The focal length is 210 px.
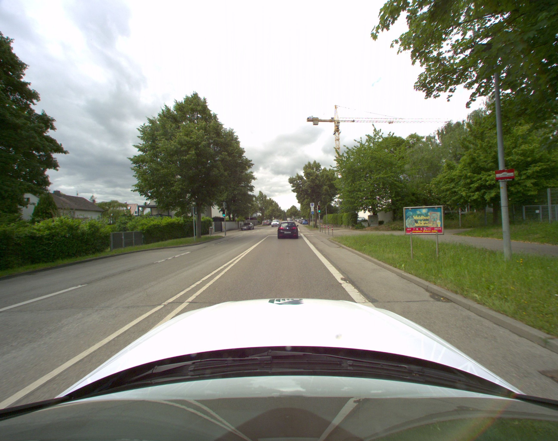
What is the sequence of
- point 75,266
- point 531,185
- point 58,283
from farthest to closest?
point 531,185, point 75,266, point 58,283

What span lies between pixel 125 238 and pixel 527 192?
3091 cm

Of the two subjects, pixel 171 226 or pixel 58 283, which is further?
pixel 171 226

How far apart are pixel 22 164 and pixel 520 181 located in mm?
26625

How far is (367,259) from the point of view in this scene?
7824mm

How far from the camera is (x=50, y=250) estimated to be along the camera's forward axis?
44.0ft

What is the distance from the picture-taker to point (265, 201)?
203 ft

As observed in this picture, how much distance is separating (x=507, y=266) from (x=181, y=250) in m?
13.9

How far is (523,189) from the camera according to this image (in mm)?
13176

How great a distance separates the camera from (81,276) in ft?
22.1

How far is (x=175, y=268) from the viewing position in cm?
720

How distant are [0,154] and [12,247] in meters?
5.99

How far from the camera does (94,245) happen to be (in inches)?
649

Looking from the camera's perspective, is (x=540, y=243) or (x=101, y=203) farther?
(x=101, y=203)

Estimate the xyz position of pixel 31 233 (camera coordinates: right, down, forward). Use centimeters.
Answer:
(-1511, 83, 1253)

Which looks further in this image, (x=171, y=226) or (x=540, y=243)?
(x=171, y=226)

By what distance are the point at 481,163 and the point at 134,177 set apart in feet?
85.9

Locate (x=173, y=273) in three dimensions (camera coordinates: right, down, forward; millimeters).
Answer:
(-3344, 1644, 6403)

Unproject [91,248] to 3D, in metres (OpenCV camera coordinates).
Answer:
(-14.77, 2.23, 16.12)

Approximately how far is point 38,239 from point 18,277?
8236 millimetres

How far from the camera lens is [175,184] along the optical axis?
1543 centimetres

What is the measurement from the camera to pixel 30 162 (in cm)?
946

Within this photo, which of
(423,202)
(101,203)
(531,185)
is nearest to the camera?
(531,185)
